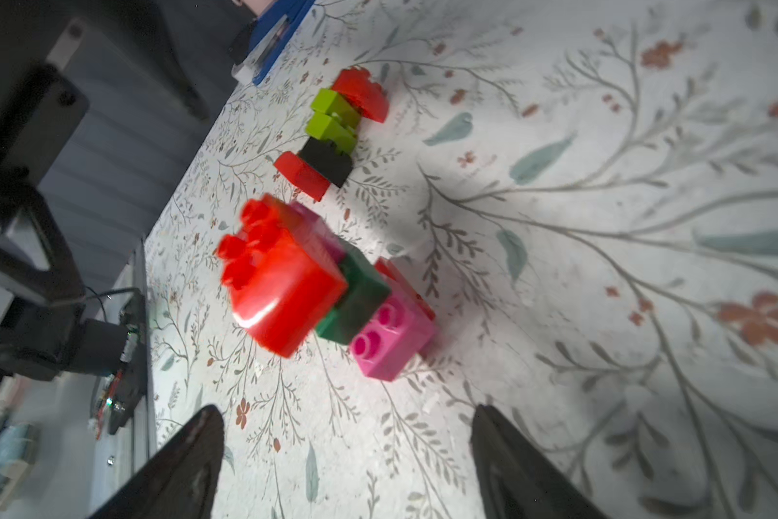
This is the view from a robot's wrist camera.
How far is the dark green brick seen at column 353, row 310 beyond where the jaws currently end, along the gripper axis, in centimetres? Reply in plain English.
Moving straight along its axis, the tool tip reaches the level of the dark green brick seen at column 353, row 310 after 4.2 cm.

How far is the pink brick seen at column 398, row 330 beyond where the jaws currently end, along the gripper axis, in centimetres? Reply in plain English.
Moving straight along its axis, the tool tip reaches the level of the pink brick seen at column 398, row 330 after 4.0 cm.

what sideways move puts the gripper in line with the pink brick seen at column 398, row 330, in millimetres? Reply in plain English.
For the fingers to line up with the pink brick seen at column 398, row 330, the hand should shift 19 mm right.

